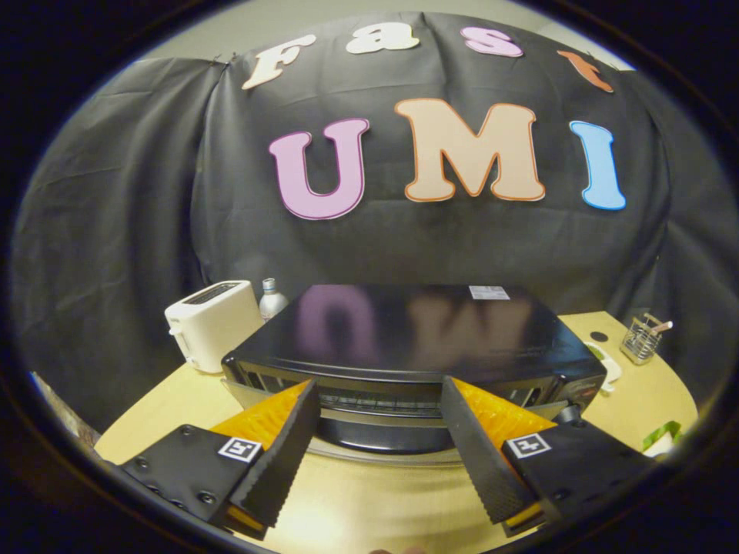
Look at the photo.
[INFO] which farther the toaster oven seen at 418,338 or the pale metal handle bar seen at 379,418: The toaster oven
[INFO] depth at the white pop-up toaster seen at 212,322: 16 in
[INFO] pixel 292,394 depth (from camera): 5 in
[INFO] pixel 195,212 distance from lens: 27 in
